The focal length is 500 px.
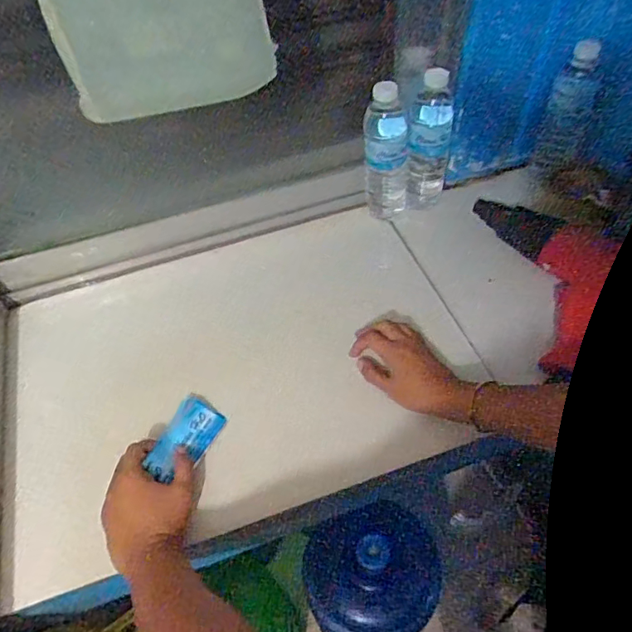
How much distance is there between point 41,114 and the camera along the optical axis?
57.6 centimetres

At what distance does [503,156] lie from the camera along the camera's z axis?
0.786m

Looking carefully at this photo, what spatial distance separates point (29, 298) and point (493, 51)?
0.720 m

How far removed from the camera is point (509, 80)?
684 mm

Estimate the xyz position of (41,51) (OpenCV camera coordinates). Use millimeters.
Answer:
(-290, -279, 528)

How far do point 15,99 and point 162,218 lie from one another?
0.229 metres

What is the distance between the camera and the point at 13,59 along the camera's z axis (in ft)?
1.721

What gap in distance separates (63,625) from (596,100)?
93.9cm

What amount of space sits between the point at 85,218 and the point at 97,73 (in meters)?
0.205

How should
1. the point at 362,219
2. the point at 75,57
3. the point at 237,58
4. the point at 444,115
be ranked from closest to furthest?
the point at 75,57
the point at 237,58
the point at 444,115
the point at 362,219

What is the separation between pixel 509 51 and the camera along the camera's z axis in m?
0.647

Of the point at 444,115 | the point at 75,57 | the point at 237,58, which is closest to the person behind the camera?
the point at 75,57

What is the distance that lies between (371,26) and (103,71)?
309mm

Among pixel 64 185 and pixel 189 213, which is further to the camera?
pixel 189 213

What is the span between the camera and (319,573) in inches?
22.61

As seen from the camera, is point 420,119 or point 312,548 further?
point 420,119

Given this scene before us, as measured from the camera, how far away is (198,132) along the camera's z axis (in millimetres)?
663

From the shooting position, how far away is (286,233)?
796 mm

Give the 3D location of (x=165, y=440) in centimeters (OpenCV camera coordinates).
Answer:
(-16.9, 14.0, 56.4)

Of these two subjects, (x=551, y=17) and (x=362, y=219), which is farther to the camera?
(x=362, y=219)

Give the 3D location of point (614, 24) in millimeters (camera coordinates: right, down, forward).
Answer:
(370, -361, 620)

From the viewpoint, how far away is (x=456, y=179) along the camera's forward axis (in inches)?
31.38

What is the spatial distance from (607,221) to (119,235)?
0.669 m
